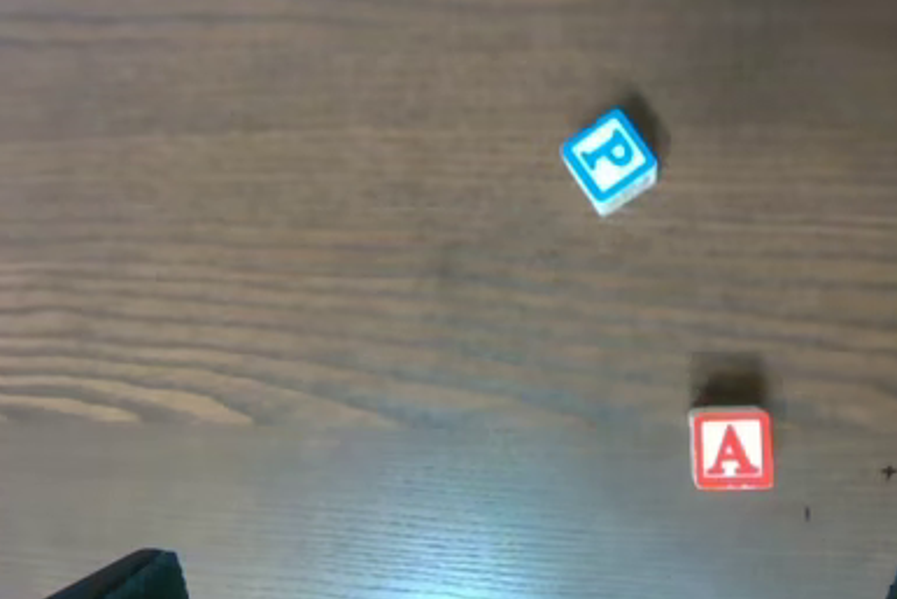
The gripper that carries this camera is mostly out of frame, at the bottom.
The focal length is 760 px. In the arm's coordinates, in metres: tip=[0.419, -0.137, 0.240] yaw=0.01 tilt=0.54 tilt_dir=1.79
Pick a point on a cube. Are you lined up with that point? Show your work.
Cube: pixel (730, 448)
Where the gripper would land: (591, 437)
Gap right in the image ≈ 0.055 m
Gap up in the image ≈ -0.001 m
Image right, in the arm's axes = (cos(yaw), sin(yaw)) = (cos(0.01), sin(0.01)) = (1.000, 0.010)
Image up, in the arm's axes = (-sin(yaw), cos(yaw)) = (-0.010, 1.000)
Move = gap right · image right + gap up · image up = 0.055 · (1.000, 0.010) + (-0.001) · (-0.010, 1.000) = (0.055, 0.000) m
Target = tip + move = (0.419, -0.137) + (0.055, 0.000) = (0.474, -0.137) m
Length of the move = √(0.055² + 0.000²) = 0.055 m
Lined up (within 0.02 m)? 0.055 ≥ 0.02, so no
